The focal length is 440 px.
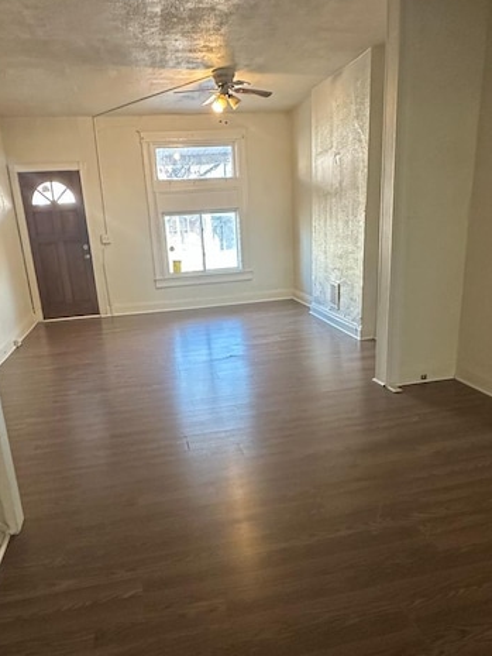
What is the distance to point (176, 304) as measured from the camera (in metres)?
6.91

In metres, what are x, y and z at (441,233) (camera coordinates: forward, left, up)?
(3.37, -1.42, 0.66)

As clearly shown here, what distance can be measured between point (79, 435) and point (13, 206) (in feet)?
14.9

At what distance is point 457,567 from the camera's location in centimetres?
166

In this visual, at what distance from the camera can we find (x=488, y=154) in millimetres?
3190

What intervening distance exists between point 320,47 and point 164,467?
155 inches

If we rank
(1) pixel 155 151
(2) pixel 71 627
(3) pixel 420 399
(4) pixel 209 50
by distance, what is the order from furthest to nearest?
(1) pixel 155 151, (4) pixel 209 50, (3) pixel 420 399, (2) pixel 71 627

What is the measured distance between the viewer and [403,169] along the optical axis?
3.19 meters

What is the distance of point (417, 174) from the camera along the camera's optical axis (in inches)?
127

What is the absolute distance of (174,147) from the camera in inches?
257

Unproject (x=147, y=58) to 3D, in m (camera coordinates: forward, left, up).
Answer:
(4.24, 0.91, 2.40)

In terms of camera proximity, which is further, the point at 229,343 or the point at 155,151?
the point at 155,151

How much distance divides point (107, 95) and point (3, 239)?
2.18 metres

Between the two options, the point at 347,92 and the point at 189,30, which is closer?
the point at 189,30

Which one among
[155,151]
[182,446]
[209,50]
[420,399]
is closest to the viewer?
[182,446]

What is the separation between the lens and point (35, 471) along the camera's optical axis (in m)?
2.48

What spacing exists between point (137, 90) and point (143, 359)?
3.07m

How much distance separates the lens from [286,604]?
1.52 meters

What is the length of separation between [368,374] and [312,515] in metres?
1.95

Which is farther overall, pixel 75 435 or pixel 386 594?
pixel 75 435

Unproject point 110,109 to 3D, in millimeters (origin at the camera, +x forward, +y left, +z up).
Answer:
(5991, 1779, 2780)

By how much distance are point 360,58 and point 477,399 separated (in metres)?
3.38

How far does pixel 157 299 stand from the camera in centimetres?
686
